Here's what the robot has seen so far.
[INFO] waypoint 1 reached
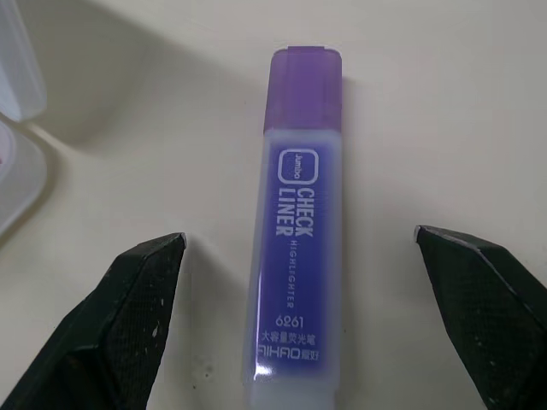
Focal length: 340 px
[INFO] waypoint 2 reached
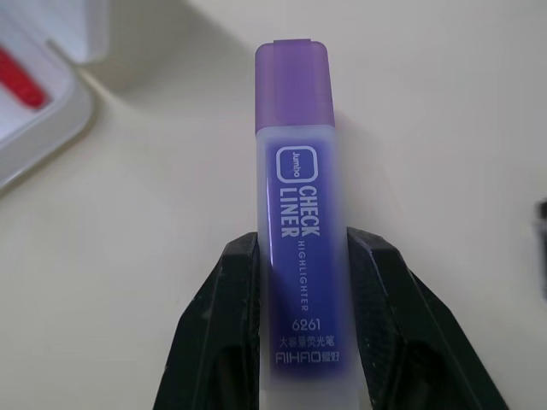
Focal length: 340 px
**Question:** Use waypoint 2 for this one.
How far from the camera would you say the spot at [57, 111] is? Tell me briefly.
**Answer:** It's roughly 14.6 centimeters from the lens.

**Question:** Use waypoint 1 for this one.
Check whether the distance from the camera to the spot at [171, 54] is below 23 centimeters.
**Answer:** yes

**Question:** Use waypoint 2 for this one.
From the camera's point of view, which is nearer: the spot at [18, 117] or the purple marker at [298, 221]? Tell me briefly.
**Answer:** The purple marker at [298, 221] is in front.

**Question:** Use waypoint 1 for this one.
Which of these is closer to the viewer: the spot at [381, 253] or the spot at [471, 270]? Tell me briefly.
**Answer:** The spot at [471, 270] is closest.

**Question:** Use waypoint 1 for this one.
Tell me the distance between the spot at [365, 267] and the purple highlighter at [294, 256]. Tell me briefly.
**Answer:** 2.8 centimeters or so.

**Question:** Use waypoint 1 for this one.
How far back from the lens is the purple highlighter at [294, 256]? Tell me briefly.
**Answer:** Roughly 8.9 centimeters.

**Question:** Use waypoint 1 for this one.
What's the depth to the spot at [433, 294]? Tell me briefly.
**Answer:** Approximately 9.8 centimeters.

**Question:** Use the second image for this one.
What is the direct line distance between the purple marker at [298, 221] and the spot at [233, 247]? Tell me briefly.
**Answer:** Roughly 1.8 centimeters.

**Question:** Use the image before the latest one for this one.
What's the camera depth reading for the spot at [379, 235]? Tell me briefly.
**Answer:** Close to 10.7 centimeters.

